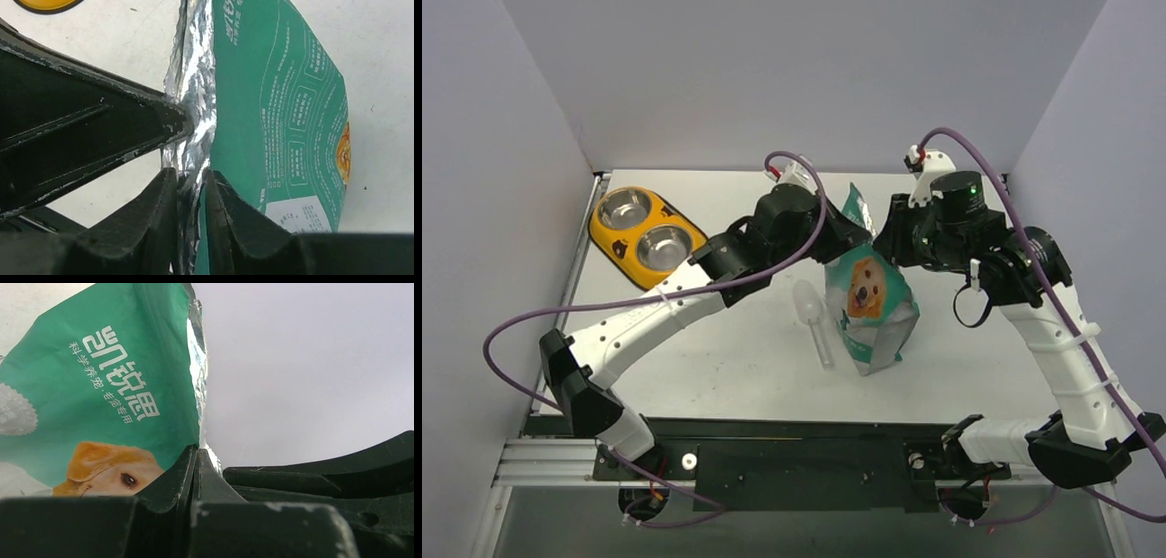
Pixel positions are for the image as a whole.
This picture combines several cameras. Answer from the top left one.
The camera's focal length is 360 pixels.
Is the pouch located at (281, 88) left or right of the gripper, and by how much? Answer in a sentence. Compared with the fingertips, the pouch located at (281, 88) sits off to the side by 2.0 in right.
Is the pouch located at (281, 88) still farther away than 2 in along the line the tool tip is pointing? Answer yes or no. yes
